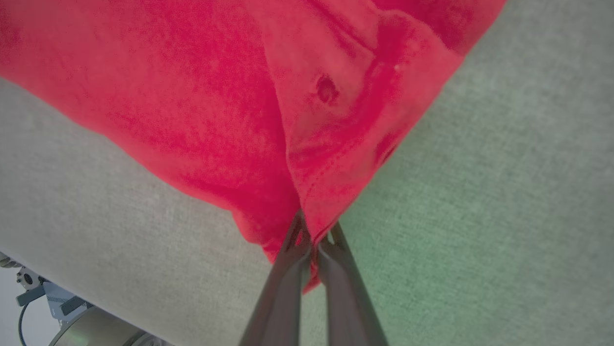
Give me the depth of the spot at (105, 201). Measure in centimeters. Maybe 12.7 cm.
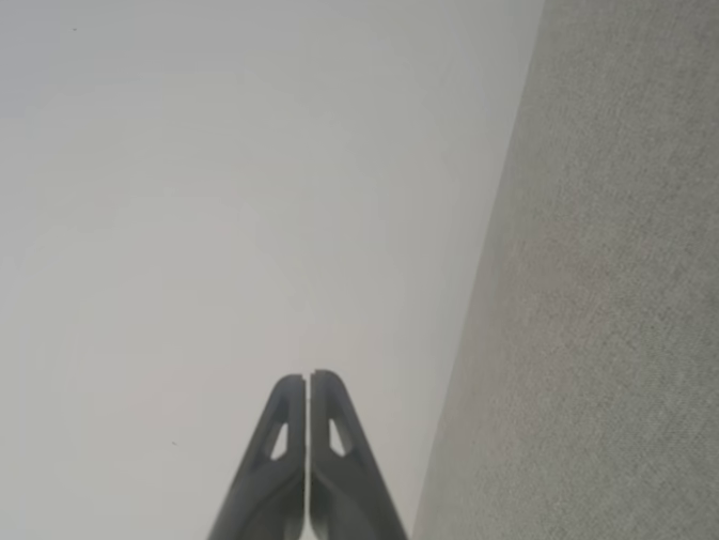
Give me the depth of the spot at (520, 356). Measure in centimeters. Maybe 32.8 cm.
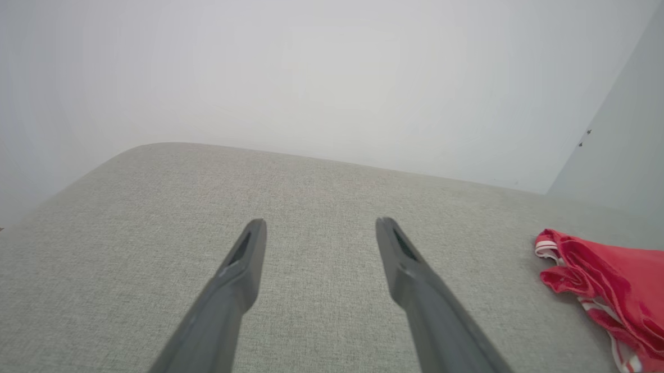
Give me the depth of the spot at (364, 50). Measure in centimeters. Maybe 59.5 cm.
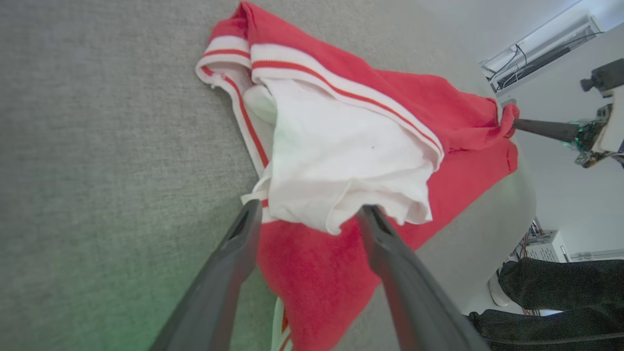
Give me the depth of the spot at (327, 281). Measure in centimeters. Maybe 12.3 cm.
